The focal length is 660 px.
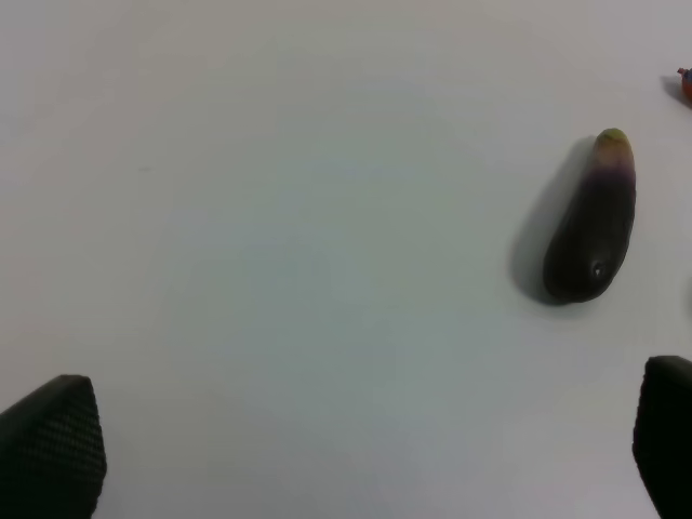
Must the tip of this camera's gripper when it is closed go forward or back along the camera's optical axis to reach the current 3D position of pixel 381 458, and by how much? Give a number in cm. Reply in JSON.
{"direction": "forward", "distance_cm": 23.8}

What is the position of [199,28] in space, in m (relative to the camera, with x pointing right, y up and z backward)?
(-0.118, 0.183, -0.522)

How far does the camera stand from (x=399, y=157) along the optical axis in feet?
1.55

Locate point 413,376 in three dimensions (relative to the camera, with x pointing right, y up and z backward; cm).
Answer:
(3.7, -6.8, -38.5)

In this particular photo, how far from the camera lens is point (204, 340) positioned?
38.4cm

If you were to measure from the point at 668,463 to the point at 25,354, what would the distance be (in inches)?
13.71

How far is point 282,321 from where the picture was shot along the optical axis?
0.40 m

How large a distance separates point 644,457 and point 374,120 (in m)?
0.40

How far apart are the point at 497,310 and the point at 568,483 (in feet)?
0.35

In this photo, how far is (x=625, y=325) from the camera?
0.42 metres

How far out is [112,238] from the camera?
41.3 cm

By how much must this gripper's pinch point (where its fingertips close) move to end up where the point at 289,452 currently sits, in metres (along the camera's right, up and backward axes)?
(-0.036, -0.075, -0.235)

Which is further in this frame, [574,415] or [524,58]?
[524,58]

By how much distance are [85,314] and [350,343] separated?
0.507 feet

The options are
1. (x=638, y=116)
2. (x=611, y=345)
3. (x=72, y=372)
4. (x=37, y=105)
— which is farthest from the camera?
(x=638, y=116)

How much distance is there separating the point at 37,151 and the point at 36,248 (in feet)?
0.25

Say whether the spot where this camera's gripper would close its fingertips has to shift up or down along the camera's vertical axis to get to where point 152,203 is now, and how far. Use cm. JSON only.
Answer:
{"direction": "up", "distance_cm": 6.5}

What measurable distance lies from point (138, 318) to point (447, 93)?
11.24 inches

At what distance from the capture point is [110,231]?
1.362 feet

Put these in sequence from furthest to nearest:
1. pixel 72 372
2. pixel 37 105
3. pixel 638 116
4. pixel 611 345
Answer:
pixel 638 116, pixel 37 105, pixel 611 345, pixel 72 372

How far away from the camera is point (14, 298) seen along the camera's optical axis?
1.262 feet

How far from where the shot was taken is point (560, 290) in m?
0.40

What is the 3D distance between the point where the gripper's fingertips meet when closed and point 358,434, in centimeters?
25.3

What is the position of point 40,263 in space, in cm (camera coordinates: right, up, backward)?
(-18.5, -0.1, -39.9)

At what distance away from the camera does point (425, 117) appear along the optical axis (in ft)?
1.63

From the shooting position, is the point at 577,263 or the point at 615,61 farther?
the point at 615,61

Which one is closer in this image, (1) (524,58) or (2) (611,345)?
(2) (611,345)
